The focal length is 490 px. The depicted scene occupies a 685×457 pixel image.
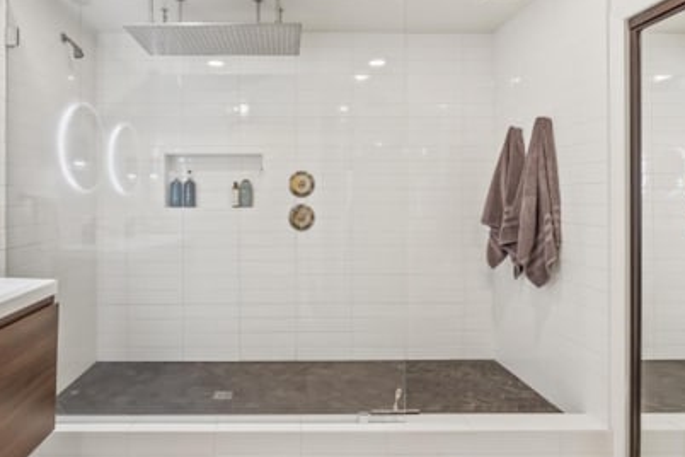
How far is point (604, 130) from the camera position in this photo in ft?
8.11

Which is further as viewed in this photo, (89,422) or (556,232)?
(556,232)

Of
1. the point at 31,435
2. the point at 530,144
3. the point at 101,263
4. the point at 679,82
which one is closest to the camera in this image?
the point at 31,435

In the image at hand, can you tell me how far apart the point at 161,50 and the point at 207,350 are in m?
1.66

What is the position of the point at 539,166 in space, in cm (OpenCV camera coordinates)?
(110, -37, 294)

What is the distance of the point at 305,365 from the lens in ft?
9.31

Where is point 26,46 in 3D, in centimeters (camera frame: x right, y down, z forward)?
(-165, -94, 232)

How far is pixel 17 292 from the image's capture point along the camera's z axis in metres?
1.52

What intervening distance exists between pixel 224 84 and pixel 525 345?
244 centimetres

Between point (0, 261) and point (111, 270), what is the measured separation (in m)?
0.53

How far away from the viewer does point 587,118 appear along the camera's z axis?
8.53 ft

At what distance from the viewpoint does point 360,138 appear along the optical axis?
2.70 meters

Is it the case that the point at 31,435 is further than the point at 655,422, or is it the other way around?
the point at 655,422

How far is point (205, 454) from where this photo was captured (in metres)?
2.27

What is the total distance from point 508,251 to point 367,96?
1350mm

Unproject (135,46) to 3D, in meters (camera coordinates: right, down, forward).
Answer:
(-1.10, -0.96, 2.42)

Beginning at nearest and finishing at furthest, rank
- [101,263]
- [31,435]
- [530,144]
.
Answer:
[31,435], [101,263], [530,144]

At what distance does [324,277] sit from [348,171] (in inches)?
23.5

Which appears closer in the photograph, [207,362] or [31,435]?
[31,435]

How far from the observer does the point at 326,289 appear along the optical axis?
2.76 metres

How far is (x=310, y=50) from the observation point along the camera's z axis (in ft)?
8.62

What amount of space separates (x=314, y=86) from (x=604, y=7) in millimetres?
1448

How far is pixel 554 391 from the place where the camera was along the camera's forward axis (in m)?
2.96
